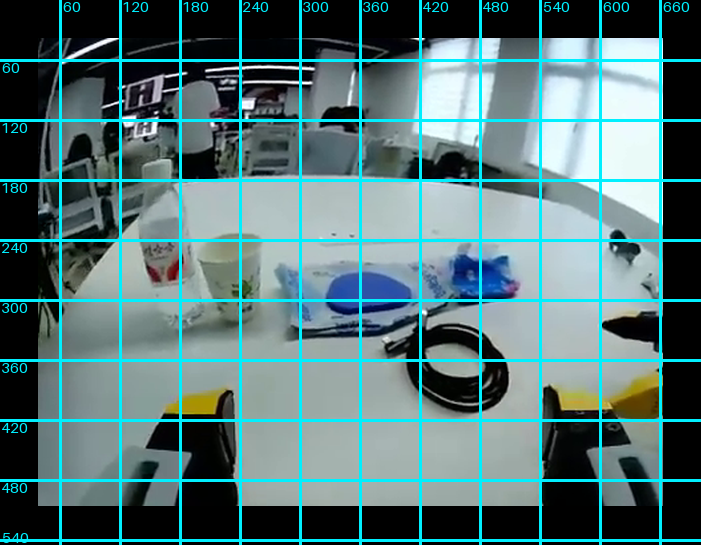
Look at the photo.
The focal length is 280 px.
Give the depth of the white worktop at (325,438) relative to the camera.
~0.192 m
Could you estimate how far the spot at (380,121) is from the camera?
~5.079 m
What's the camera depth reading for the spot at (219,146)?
~3.064 m
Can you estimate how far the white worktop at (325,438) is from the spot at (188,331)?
~0.192 m
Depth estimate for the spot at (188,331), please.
~0.275 m
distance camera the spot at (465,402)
~0.224 m
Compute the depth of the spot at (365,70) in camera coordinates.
~5.512 m
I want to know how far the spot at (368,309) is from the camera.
~0.328 m
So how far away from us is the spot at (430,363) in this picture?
~0.270 m
